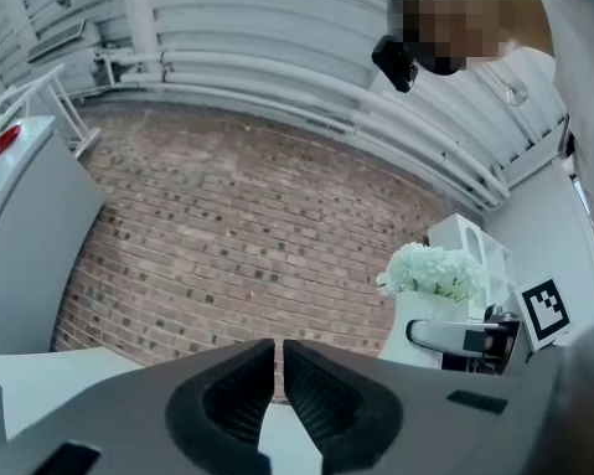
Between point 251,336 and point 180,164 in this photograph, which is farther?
point 180,164

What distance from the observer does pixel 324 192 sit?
3.944 ft

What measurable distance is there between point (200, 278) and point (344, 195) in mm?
1011

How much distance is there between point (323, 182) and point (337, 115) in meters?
0.572

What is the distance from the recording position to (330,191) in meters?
1.222

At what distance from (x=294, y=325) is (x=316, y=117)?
1.402 metres

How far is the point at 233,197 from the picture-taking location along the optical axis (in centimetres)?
100.8

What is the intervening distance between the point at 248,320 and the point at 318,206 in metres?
0.758

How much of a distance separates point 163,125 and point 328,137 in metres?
1.296

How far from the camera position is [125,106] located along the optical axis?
1.080 metres

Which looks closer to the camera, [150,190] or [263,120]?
[150,190]

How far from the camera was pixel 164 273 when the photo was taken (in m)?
0.753

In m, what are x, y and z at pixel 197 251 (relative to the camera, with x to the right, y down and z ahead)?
(-0.488, 0.064, 0.842)

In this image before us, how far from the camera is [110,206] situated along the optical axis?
77.5 cm

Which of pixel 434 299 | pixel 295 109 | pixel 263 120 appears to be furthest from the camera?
pixel 263 120

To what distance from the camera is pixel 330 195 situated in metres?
1.209

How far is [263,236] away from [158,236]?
556 mm

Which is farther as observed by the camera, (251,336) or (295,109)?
(295,109)

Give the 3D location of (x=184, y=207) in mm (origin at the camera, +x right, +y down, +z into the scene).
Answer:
(-607, -170, 903)

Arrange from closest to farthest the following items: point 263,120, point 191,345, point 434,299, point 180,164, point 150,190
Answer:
point 434,299 < point 191,345 < point 150,190 < point 180,164 < point 263,120

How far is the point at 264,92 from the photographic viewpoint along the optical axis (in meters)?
1.132

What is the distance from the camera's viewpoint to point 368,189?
1344 millimetres

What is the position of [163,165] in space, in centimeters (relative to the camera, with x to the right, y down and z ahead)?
(-82.1, -46.6, 96.2)
